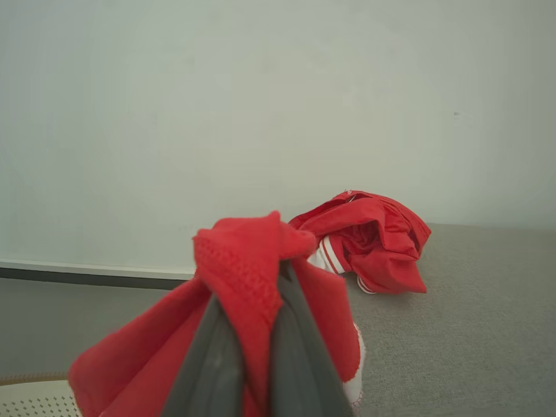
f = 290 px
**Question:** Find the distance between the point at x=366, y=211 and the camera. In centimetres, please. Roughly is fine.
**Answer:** Roughly 33 centimetres.

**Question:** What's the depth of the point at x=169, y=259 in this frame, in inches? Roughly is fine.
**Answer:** Maybe 29 inches.

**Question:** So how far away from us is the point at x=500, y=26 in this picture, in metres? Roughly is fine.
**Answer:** About 0.54 metres.

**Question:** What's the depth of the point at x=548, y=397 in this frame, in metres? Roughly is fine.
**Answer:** That's 0.23 metres.

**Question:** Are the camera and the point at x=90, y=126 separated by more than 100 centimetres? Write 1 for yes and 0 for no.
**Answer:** 0

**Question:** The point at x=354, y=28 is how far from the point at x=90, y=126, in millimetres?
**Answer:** They're about 567 millimetres apart.

